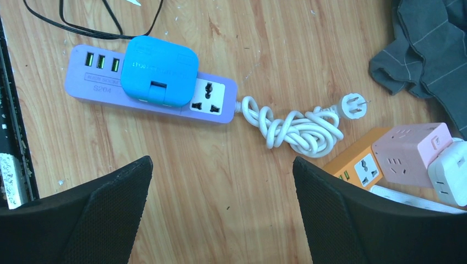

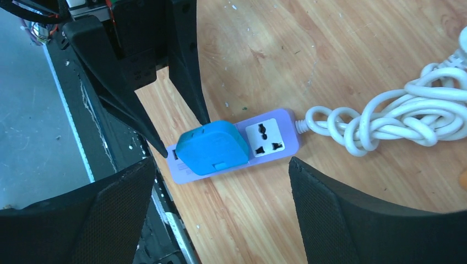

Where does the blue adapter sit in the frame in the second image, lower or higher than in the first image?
Lower.
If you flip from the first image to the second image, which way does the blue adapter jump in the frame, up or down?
Down.
